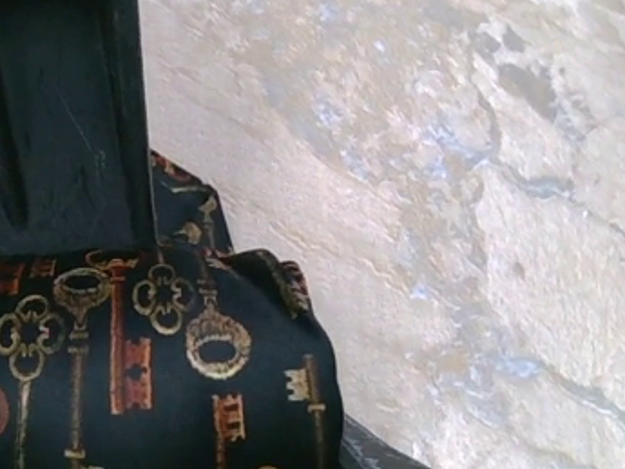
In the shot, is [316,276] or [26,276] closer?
[26,276]

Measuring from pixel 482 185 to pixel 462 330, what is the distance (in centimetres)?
4.5

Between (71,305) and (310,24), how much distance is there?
14.5 cm

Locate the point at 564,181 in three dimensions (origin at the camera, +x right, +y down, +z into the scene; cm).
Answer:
(6.5, -1.3, 22.5)

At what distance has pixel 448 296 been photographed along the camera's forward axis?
19.5cm

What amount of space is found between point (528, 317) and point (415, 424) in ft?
0.138

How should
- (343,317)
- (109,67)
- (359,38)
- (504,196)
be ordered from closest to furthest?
(109,67) → (343,317) → (504,196) → (359,38)

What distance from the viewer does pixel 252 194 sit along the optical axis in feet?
0.644

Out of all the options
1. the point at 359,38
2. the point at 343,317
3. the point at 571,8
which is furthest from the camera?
the point at 571,8

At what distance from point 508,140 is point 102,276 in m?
0.141

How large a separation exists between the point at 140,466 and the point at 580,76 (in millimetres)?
194

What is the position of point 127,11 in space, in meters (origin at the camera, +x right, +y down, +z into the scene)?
(-0.024, -0.029, 0.100)

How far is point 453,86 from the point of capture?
9.29 inches

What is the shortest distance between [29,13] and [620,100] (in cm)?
19.4

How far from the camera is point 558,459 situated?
0.178m

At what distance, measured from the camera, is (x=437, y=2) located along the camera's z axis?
0.255 meters

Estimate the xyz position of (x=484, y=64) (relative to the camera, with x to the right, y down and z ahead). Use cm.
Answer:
(4.8, -4.9, 24.4)

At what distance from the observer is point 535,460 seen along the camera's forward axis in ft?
0.579

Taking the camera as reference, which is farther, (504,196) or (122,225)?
(504,196)

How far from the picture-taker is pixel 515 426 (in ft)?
0.590

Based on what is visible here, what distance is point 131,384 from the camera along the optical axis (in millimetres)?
108

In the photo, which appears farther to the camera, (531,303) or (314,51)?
(314,51)

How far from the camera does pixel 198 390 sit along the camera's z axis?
0.359ft
